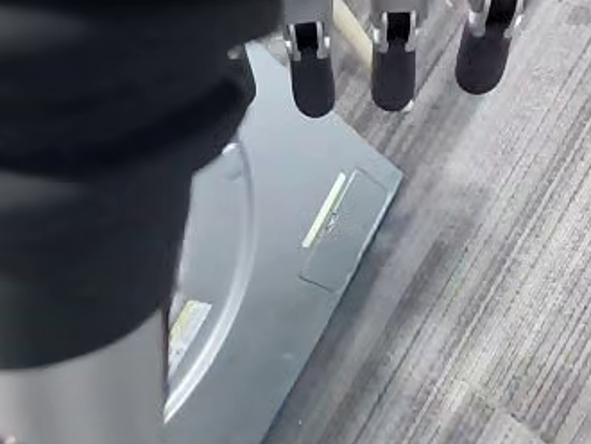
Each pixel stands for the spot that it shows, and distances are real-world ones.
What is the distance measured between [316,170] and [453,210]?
21.2 centimetres

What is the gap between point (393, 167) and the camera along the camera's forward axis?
685mm

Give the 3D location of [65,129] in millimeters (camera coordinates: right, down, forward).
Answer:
(-22, -9, 54)

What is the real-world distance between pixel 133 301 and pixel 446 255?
0.642 meters

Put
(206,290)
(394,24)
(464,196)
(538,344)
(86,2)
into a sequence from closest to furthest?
(86,2) < (394,24) < (206,290) < (538,344) < (464,196)

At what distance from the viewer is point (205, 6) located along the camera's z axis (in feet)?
0.184

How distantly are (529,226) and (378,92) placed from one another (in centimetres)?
51.3

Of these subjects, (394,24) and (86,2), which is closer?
(86,2)

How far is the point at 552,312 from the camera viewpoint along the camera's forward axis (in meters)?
0.602

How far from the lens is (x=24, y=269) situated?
0.200 ft

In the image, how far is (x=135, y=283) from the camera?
69 mm

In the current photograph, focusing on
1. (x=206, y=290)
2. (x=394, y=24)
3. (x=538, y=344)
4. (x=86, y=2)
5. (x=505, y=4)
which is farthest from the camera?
(x=538, y=344)

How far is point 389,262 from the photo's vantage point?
71.4cm

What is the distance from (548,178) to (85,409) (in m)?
0.659

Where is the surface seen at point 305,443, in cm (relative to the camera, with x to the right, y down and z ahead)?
(1.2, 26.1, 69.4)

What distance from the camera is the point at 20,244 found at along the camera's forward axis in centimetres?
5.9

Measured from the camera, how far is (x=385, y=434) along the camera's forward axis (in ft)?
2.132

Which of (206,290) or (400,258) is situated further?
(400,258)

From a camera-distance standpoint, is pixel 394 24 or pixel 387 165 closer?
pixel 394 24

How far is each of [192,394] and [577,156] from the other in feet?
1.609

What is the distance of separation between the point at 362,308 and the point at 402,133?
0.246 metres

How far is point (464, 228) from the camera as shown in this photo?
0.679 metres

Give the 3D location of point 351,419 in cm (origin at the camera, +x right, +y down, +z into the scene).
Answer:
(6.6, 22.8, 67.4)
